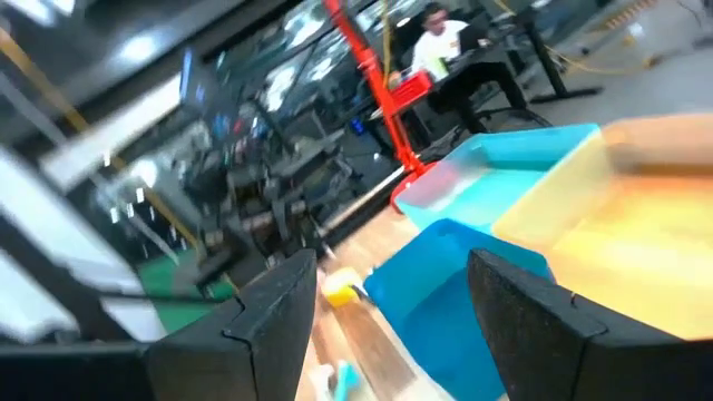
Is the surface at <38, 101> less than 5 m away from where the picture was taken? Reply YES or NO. YES
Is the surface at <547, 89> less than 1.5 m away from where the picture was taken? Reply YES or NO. NO
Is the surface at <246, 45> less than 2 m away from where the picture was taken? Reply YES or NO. NO
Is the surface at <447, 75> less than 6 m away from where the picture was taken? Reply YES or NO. YES
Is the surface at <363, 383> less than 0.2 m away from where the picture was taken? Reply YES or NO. NO
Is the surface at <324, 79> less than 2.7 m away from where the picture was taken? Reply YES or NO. NO
